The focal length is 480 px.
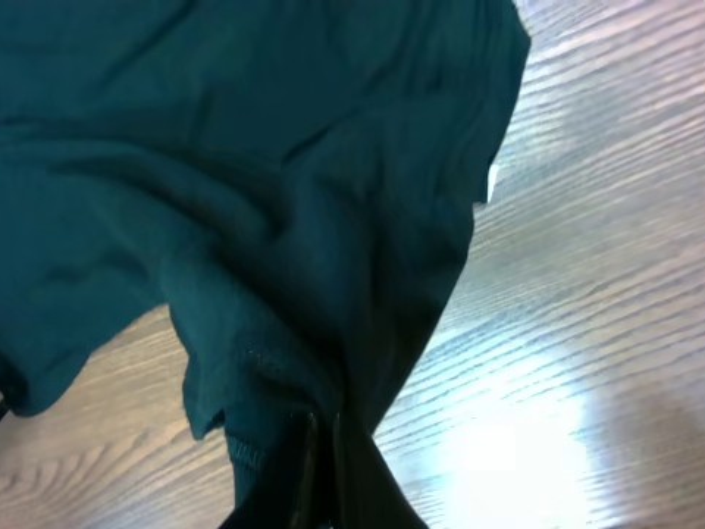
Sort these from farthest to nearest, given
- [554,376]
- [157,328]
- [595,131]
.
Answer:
[157,328]
[554,376]
[595,131]

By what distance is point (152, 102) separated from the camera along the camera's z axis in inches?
14.36

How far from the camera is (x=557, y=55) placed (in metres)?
0.323

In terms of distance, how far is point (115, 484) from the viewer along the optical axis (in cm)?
45.1

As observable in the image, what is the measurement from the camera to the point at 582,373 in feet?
1.164

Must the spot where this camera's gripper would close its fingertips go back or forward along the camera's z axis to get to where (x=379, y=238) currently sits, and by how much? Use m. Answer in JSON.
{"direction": "forward", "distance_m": 0.251}

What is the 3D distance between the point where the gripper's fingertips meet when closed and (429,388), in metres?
0.297

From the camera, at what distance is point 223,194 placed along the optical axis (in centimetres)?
35.6

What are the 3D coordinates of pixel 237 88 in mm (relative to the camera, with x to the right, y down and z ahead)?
(-87, -132, 351)

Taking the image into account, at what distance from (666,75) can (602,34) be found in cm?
4.7

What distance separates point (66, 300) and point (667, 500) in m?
0.508

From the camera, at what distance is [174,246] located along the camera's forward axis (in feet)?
1.174

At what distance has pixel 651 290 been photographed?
0.337 meters

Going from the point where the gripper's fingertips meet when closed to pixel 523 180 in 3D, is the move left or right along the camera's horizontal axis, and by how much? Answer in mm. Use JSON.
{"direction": "right", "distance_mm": 125}

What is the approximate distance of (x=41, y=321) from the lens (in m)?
0.422

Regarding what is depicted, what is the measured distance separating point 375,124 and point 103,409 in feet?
1.185

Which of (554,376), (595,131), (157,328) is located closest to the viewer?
(595,131)

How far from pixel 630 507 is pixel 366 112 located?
350mm

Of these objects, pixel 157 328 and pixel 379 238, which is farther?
pixel 157 328

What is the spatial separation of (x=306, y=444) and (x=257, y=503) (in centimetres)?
1.8

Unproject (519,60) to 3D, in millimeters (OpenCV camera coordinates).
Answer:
(111, -136, 323)

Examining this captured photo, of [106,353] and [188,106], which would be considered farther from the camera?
[106,353]

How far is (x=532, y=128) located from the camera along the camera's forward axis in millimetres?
333

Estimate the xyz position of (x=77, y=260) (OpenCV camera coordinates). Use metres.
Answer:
(-0.242, -0.003, 0.403)

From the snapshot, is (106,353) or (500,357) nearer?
(500,357)

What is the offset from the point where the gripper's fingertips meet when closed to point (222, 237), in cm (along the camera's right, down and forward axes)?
(-9.2, -5.5, 25.9)

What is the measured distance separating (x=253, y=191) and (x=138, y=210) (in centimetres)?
9.6
